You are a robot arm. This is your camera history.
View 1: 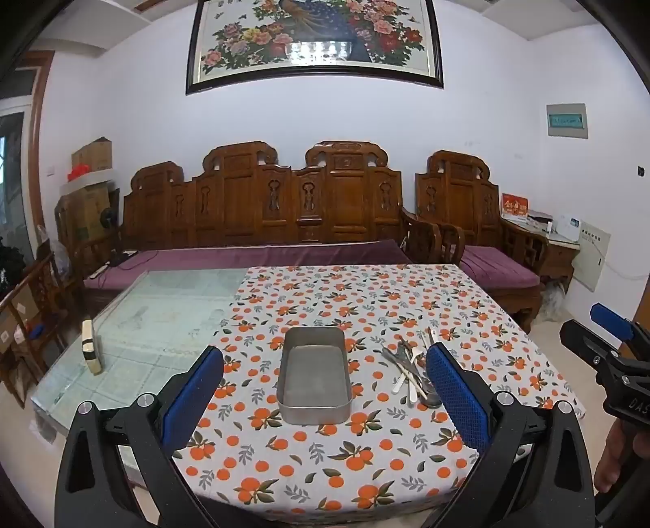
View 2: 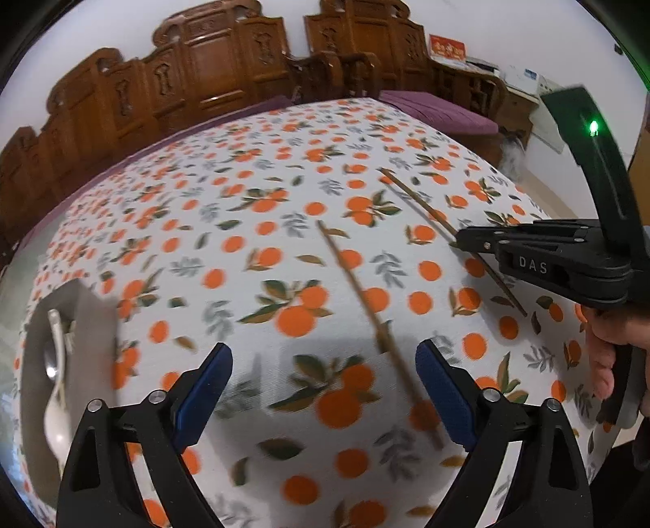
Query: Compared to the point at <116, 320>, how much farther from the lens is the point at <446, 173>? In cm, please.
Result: The point at <446, 173> is farther by 11.0 centimeters.
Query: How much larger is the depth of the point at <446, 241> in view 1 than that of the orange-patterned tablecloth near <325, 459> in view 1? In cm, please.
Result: That's about 82.9 centimeters.
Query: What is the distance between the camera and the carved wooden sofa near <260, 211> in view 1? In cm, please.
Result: Around 152.4 centimeters.
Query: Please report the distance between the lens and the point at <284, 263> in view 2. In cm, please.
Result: It's roughly 20.6 centimeters from the lens.
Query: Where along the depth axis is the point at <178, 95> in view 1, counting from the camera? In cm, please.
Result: It's roughly 122.9 centimeters from the lens.
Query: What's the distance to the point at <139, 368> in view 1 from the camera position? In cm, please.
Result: Somewhere near 44.4 centimeters.
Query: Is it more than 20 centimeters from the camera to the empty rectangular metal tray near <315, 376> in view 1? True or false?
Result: true
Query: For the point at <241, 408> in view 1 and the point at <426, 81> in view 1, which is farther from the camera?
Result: The point at <426, 81> in view 1, it's more distant.
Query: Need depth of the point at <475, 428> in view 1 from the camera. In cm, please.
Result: I'd say 6.2 centimeters.
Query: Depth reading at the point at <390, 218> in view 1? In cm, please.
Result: I'd estimate 153.0 centimeters.
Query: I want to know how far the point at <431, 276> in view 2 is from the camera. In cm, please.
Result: Looks like 19.0 centimeters.
